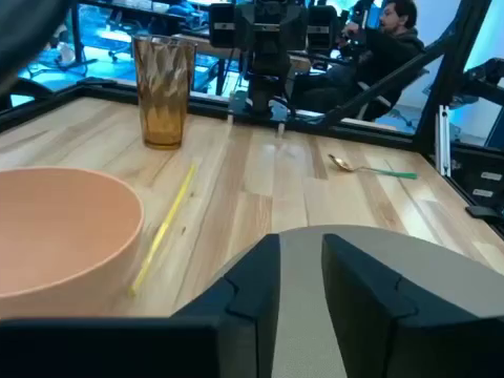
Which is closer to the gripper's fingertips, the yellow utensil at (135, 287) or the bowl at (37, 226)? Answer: the yellow utensil
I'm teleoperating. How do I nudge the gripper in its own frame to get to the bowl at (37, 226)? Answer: 21.2 cm to the left / 7.0 cm down / 16.4 cm forward
